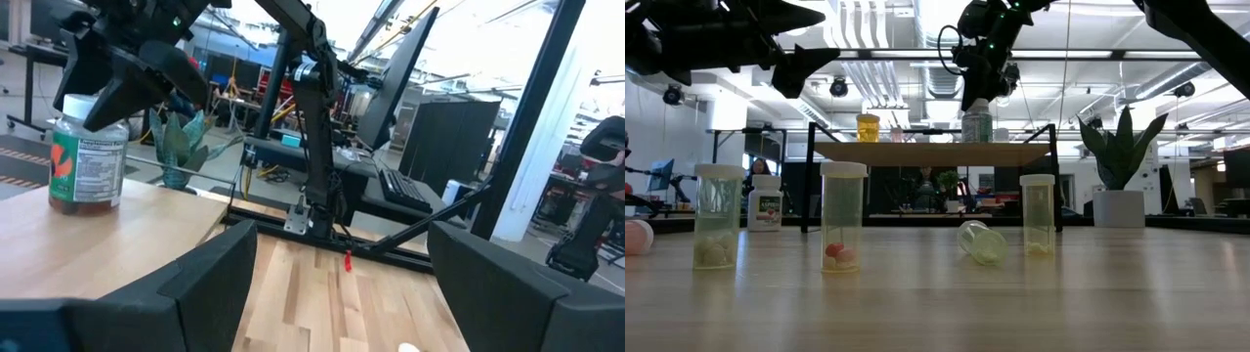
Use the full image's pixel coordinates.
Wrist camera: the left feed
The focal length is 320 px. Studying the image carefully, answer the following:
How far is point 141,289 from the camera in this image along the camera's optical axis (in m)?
0.061

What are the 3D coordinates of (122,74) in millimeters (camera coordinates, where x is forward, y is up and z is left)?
(284, 95, 175)

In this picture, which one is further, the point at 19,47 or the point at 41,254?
the point at 19,47

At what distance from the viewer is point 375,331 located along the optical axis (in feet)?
1.598

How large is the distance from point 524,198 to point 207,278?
4.419 metres

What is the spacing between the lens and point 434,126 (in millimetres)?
3929

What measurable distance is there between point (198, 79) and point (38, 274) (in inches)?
7.76

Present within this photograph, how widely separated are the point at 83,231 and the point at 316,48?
0.394 m

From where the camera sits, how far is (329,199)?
2.288ft

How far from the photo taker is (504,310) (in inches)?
2.73

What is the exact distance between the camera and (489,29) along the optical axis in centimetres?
421.7

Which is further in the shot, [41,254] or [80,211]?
[80,211]

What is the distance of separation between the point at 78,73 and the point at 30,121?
426.9 centimetres

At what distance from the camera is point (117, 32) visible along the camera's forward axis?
30.4cm

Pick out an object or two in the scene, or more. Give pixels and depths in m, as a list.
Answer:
- label (88, 162): 0.299 m
- shelf board (108, 244): 0.280 m

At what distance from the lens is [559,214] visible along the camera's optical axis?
13.957 ft

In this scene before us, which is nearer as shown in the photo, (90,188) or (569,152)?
(90,188)

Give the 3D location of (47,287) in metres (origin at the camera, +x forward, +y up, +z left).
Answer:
(0.214, -0.074, 0.183)
